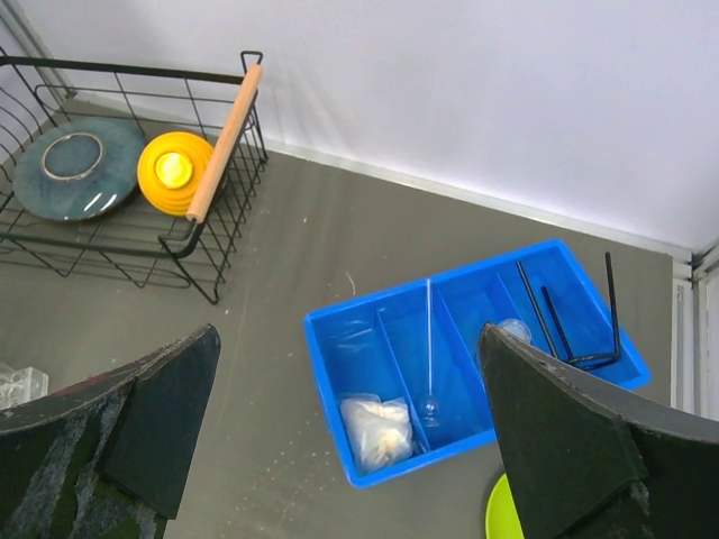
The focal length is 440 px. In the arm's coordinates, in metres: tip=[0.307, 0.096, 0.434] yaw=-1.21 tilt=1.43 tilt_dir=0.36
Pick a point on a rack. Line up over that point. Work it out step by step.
Rack: pixel (188, 246)
Spot straight below the gripper: (358, 474)
Gap right in the image ~ -0.190 m
Gap up in the image ~ 0.225 m
Image right, in the arm's axes = (cos(yaw), sin(yaw)) = (cos(-1.21), sin(-1.21)) = (0.353, -0.936)
Image up, in the arm's axes = (-sin(yaw), cos(yaw)) = (0.936, 0.353)
Move = gap right * image right + gap up * image up = -0.190 * (0.353, -0.936) + 0.225 * (0.936, 0.353) = (0.144, 0.257) m
Goal = tip + move = (0.307, 0.096) + (0.144, 0.257) = (0.451, 0.353) m
Length of the move = sqrt(0.144**2 + 0.257**2) = 0.295 m
Lined up already (within 0.02 m)? 0.295 >= 0.02, so no
